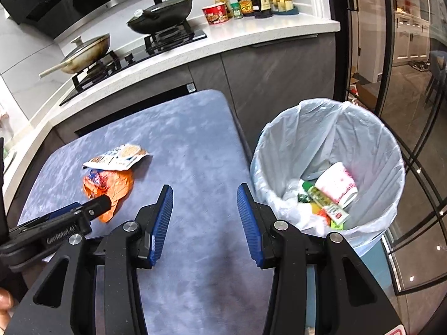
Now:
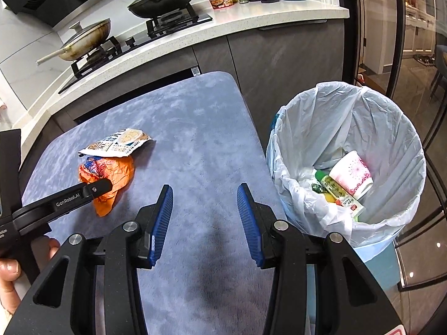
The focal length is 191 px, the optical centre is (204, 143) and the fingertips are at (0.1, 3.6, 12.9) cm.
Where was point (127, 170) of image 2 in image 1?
[127, 182]
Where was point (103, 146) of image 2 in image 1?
[105, 160]
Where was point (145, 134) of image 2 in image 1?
[143, 149]
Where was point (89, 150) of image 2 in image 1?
[92, 163]
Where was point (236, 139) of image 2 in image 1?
[222, 155]
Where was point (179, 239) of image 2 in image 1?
[171, 242]
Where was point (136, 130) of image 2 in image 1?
[134, 145]
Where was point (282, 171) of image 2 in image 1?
[261, 184]
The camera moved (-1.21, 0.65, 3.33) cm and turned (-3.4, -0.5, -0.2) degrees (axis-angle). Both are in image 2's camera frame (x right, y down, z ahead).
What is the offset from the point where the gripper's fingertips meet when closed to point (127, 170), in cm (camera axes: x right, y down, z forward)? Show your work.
Match in image 1: (127, 182)
Lens distortion: small
With the camera's turn undone = (127, 182) rotated by (3.4, 0.5, 0.2) degrees = (130, 170)
Disparity in x = 130 - 127 = 3 px, too small to triangulate
Estimated depth: about 26.0 cm
Right of the camera: about -11.2 cm
Down from the camera: about 3.9 cm
From the fingertips = (right, down, depth) - fingertips = (-11.2, 3.9, 26.0) - (0.1, 3.6, 12.9) = (-11.3, 0.3, 13.1) cm
Between the fingers? no
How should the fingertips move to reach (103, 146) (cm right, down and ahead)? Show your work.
Match in image 1: (105, 160)
Lens distortion: too large to triangulate
Estimated depth: about 27.1 cm
Right of the camera: about -15.8 cm
Down from the camera: about 0.5 cm
From the fingertips = (right, down, depth) - fingertips = (-15.8, 0.5, 27.1) - (0.1, 3.6, 12.9) = (-15.9, -3.1, 14.2) cm
Between the fingers? no
